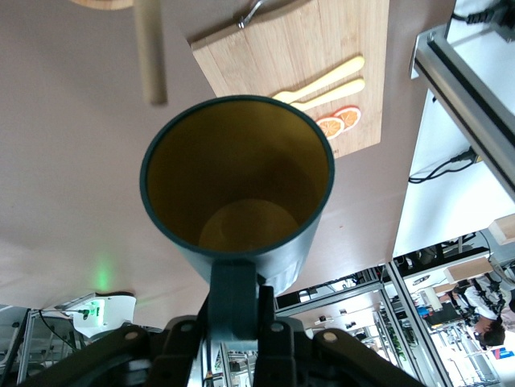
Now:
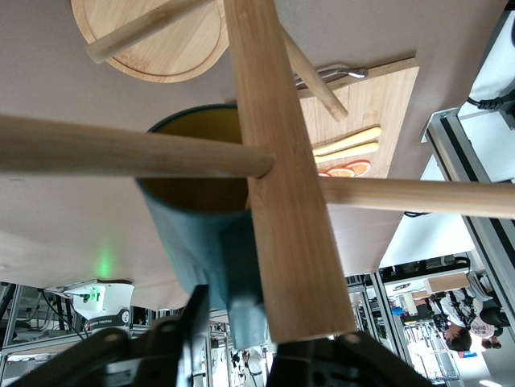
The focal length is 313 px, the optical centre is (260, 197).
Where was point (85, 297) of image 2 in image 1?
[84, 313]
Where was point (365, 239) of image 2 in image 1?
[372, 218]
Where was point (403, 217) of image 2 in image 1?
[408, 185]
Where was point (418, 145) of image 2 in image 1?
[408, 82]
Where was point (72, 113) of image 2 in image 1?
[19, 63]
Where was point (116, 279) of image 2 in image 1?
[115, 291]
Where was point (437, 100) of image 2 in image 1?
[419, 16]
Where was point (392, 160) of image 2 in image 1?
[383, 104]
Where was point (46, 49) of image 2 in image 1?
out of view
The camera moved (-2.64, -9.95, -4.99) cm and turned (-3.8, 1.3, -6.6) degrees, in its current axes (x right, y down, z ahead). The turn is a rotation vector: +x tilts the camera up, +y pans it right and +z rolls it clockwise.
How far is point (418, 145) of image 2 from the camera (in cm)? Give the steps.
Match in image 1: (408, 82)
Lens distortion: small
With the camera's turn undone = (408, 82) rotated by (3.8, -1.3, 6.6) degrees = (417, 77)
Shift in y = 77 − 145 = -68 px
Pixels from centre = 77 − 197 = -120 px
Depth = (focal length × move down − pixels from centre × move ahead) / shift = (313 × (-9.95) − (-120) × (-4.99)) / (-68) = (-3114.35 − 598.8) / (-68) = -3713.15 / (-68) = 54.6 cm
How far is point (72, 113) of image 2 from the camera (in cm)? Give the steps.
Match in image 1: (19, 63)
Lens distortion: small
With the camera's turn undone = (19, 63) rotated by (3.8, -1.3, 6.6) degrees = (18, 6)
Shift in y = 6 − 113 = -107 px
Pixels from centre = 6 − 197 = -191 px
Depth = (focal length × move down − pixels from centre × move ahead) / shift = (313 × (-9.95) − (-191) × (-4.99)) / (-107) = (-3114.35 − 953.09) / (-107) = -4067.44 / (-107) = 38.0 cm
